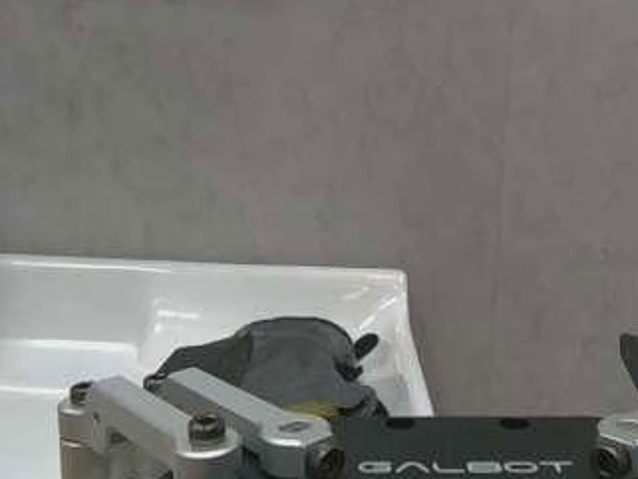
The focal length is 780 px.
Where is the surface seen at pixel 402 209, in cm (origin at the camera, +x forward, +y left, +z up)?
(70.8, -7.7, 2.8)

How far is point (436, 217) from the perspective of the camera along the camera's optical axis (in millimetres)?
709

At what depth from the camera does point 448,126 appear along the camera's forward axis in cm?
69.2

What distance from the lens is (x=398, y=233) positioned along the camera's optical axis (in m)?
0.712

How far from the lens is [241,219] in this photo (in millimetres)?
710

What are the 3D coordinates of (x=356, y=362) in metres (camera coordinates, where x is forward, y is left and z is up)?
(0.600, -0.030, -0.093)

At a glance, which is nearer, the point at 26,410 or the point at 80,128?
the point at 26,410

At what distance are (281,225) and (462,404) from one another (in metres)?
0.246

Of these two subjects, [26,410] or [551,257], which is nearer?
[26,410]

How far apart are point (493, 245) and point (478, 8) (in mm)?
218

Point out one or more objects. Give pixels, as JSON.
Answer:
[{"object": "dark towel", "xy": [267, 358]}]

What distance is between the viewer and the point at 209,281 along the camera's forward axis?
0.687m

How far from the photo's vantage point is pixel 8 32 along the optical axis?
67.8 centimetres

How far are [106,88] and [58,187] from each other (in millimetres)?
98

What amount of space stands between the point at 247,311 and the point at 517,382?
0.881ft

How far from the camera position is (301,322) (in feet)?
1.928

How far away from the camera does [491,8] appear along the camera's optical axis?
0.668 m
